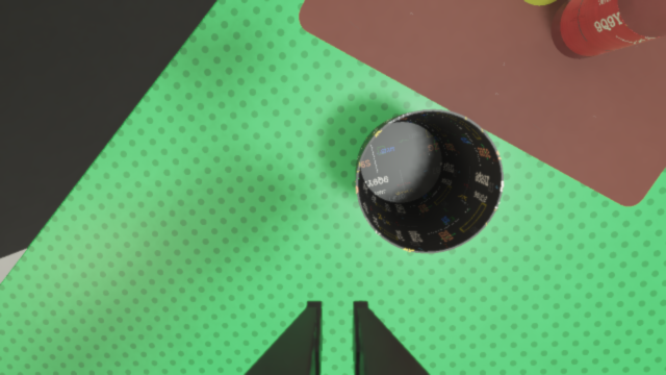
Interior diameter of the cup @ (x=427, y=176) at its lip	86mm
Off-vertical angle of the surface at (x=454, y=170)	4°
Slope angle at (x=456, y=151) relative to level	87°
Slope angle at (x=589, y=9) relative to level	90°
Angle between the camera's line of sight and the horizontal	80°
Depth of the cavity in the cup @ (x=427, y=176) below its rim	124mm
